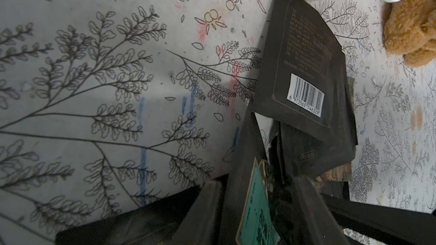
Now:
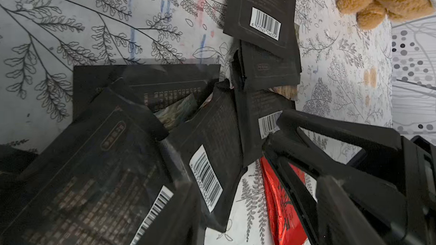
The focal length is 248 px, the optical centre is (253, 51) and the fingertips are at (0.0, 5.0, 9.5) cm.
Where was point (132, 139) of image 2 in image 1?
out of view
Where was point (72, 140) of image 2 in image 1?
out of view
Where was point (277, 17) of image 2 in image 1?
[320, 86]
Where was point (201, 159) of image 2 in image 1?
out of view
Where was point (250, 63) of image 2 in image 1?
[292, 154]
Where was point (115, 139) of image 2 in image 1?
out of view
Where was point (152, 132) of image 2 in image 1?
out of view
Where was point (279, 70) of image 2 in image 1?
[329, 152]
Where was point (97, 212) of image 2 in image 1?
out of view
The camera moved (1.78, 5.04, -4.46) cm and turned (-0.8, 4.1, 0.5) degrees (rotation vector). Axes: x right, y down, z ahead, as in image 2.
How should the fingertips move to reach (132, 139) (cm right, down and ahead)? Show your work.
In image 1: out of view, so can't triangulate
Depth ≈ 13.8 cm
Right of the camera ≈ -6.8 cm
Down from the camera ≈ 4.6 cm
From the fingertips = (right, down, depth) - fingertips = (-6.8, 4.6, 13.8) - (0.0, 5.0, 9.5) = (-6.8, -0.4, 4.3) cm
Between the fingers? no
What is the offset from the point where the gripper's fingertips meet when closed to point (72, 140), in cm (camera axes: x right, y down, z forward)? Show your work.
In image 1: out of view, so can't triangulate
Depth ≈ 11.7 cm
Right of the camera ≈ -8.6 cm
Down from the camera ≈ 4.0 cm
From the fingertips = (right, down, depth) - fingertips = (-8.6, 4.0, 11.7) - (0.0, 5.0, 9.5) = (-8.6, -1.0, 2.2) cm
Between the fingers? no
